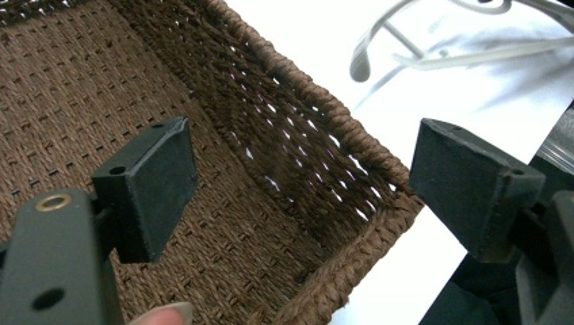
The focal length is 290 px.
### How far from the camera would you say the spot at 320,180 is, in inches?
Close to 6.3 in.

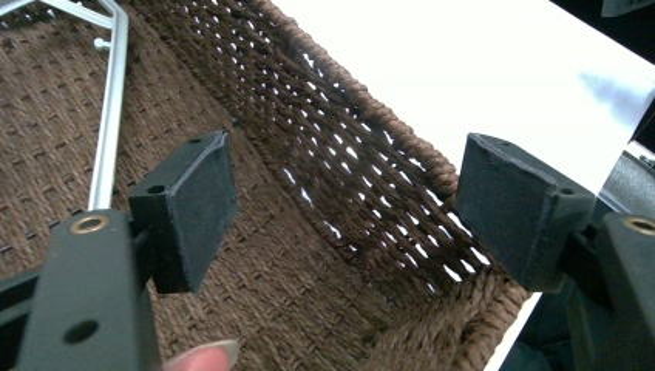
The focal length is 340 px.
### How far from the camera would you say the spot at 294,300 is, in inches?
Close to 8.0 in.

